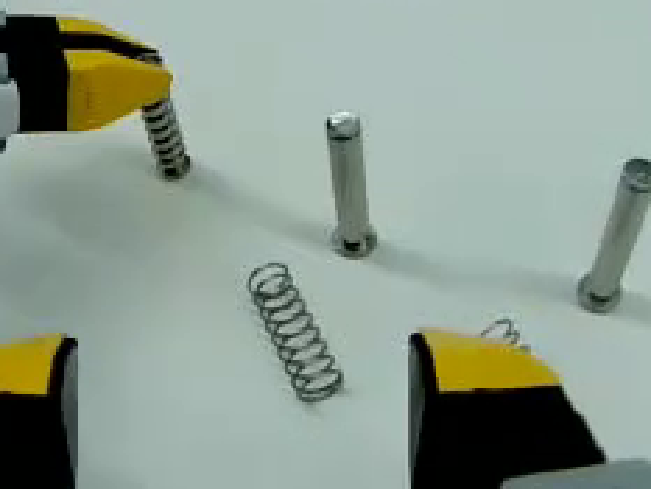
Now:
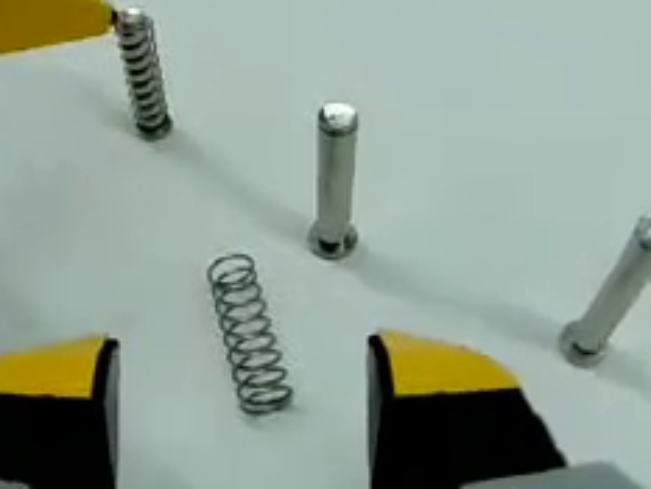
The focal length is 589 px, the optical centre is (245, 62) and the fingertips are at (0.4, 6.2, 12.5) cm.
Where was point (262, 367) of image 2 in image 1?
[311, 359]
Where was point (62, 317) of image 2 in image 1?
[115, 343]
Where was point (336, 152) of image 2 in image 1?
[347, 157]
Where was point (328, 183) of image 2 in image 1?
[343, 188]
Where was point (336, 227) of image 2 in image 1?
[356, 228]
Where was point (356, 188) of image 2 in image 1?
[368, 190]
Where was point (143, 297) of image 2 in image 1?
[192, 316]
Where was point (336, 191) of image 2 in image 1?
[352, 195]
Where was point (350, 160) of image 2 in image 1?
[360, 164]
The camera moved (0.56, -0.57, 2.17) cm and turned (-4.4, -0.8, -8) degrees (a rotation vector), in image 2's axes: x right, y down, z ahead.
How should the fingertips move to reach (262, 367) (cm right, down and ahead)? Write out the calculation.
In image 1: (311, 359)
Lens distortion: large, but it has little effect on this depth
Without the rotation = (311, 359) rotated by (4.4, 0.8, 8) degrees = (279, 311)
Shift in y = 311 - 367 = -56 px
Pixels from centre = 311 - 62 = 249 px
Depth = (focal length * move down - pixels from centre * move ahead) / shift = (589 * (-0.57) - 249 * 2.17) / (-56) = (-335.73 - 540.33) / (-56) = -876.06 / (-56) = 15.6 cm
Right of the camera: about 0.5 cm
Down from the camera: about 8.9 cm
Offset = (right, down, depth) - fingertips = (0.5, 8.9, 15.6) - (0.4, 6.2, 12.5) = (0.1, 2.7, 3.1) cm
Would the fingertips close on that exact spot? no
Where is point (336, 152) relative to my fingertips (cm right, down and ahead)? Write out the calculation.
In image 1: (347, 157)
Lens distortion: small
Without the rotation = (347, 157) rotated by (4.4, 0.8, 8) degrees = (343, 125)
Shift in y = 125 - 152 = -27 px
Pixels from centre = 125 - 62 = 63 px
Depth = (focal length * move down - pixels from centre * move ahead) / shift = (589 * (-0.57) - 63 * 2.17) / (-27) = (-335.73 - 136.71) / (-27) = -472.44 / (-27) = 17.5 cm
Right of the camera = (x - centre x) * depth / focal length = (336 - 245) * 17.5 / 589 = 2.7 cm
Down from the camera = (y - centre y) * depth / focal length = (152 - 62) * 17.5 / 589 = 2.7 cm
Offset = (right, down, depth) - fingertips = (2.7, 2.7, 17.5) - (0.4, 6.2, 12.5) = (2.3, -3.5, 5.0) cm
Would the fingertips close on that exact spot? no
